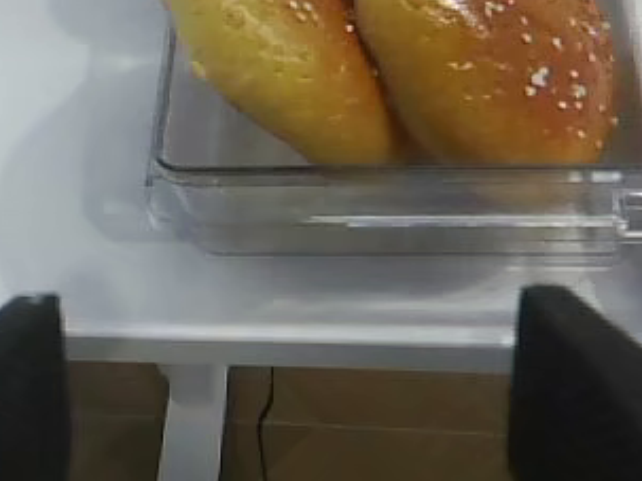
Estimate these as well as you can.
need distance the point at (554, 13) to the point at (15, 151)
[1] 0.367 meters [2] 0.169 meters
[2] 0.169 meters
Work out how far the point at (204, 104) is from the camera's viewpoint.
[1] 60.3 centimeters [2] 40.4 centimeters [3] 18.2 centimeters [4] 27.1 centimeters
[4] 27.1 centimeters
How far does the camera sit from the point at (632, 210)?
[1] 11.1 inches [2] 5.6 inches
[1] 11.1 inches
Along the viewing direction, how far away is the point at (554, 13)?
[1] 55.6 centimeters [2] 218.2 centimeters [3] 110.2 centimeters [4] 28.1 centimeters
[4] 28.1 centimeters
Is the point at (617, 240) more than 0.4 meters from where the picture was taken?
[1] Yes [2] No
[2] No
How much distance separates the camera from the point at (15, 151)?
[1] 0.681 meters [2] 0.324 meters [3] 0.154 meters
[2] 0.324 meters
